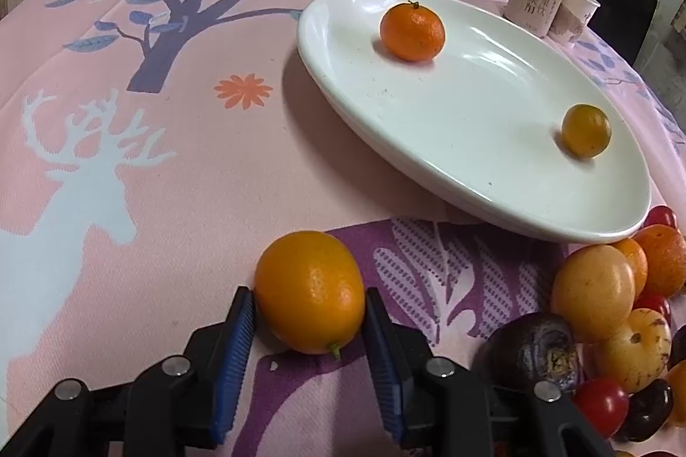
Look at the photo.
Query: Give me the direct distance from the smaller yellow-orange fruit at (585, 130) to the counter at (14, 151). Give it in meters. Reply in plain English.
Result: The distance is about 0.340 m.
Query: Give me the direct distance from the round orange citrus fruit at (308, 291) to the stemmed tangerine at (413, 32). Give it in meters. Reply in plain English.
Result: The distance is about 0.188 m.
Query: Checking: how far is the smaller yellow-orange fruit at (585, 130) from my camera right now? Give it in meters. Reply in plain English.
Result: I'd say 0.179 m.
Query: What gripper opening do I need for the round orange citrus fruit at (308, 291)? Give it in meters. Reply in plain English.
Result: Roughly 0.034 m.
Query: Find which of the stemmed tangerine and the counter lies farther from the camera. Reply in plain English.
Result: It would be the stemmed tangerine.
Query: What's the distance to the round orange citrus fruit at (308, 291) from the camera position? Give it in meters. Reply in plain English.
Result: Somewhere near 0.102 m.
